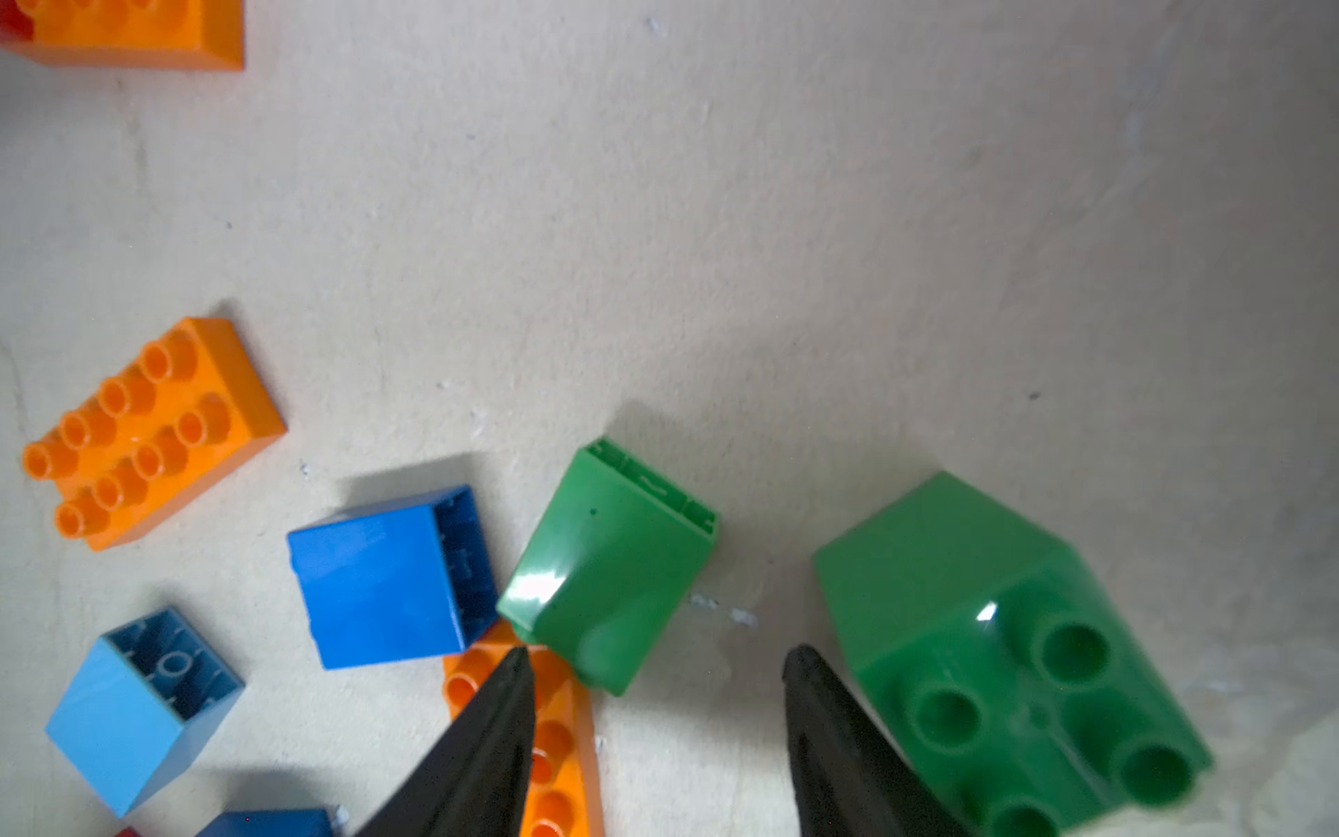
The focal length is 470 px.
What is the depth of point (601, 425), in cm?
10.7
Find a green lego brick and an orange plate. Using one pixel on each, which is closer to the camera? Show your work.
Green lego brick: at (1025, 704), depth ≈ 6.1 cm
Orange plate: at (178, 420), depth ≈ 11.2 cm
Compare the depths: 6.1 < 11.2
Closer to the camera: green lego brick
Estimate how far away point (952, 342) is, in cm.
9.2
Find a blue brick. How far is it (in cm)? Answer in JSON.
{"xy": [150, 695], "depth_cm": 12.0}
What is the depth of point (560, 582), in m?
0.097
